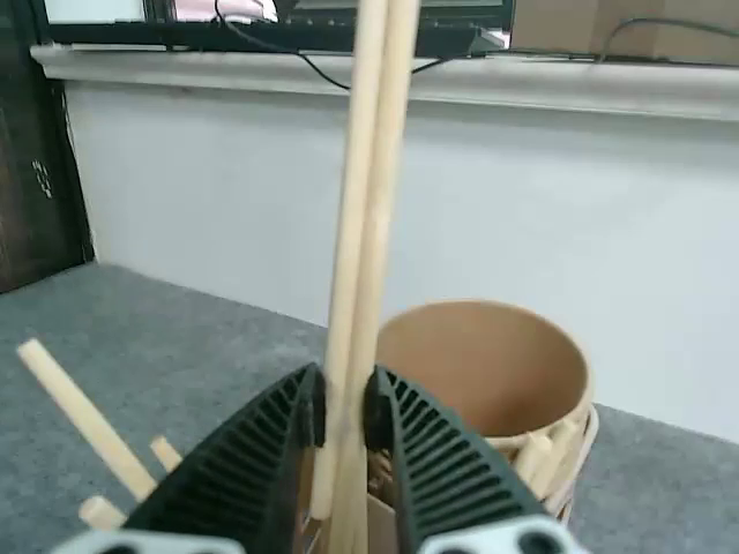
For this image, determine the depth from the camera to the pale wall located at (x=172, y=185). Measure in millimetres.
606

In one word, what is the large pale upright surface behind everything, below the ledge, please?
Wall

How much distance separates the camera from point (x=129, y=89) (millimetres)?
585

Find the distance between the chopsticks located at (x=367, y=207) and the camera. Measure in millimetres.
118

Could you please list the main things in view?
I can see a black gripper, pale wooden sticks, a round tan container, a grey surface, a white wall with a ledge, and some dark cables.

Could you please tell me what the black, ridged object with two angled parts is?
It is a gripper with two ribbed fingers.

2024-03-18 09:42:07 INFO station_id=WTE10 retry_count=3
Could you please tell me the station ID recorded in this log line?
The station ID is WTE10.

